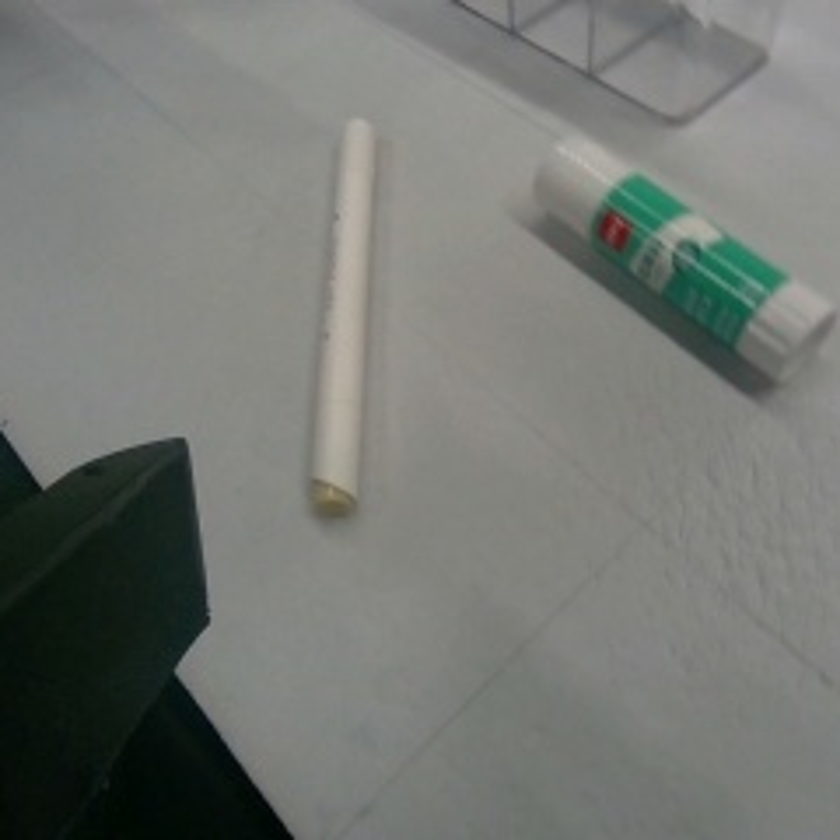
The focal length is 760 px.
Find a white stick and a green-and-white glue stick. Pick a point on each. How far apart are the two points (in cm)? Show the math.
White stick: at (344, 341), depth ≈ 21.9 cm
Green-and-white glue stick: at (747, 302), depth ≈ 20.2 cm
Gap across the image ≈ 11.1 cm
Depth gap = 21.9 - 20.2 = 1.7 cm
Distance = √(gap across the image² + depth gap²) = √(11.1² + 1.7²) = 11.2 cm
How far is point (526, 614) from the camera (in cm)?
18.7
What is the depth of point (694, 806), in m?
0.164
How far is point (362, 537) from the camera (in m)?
0.200
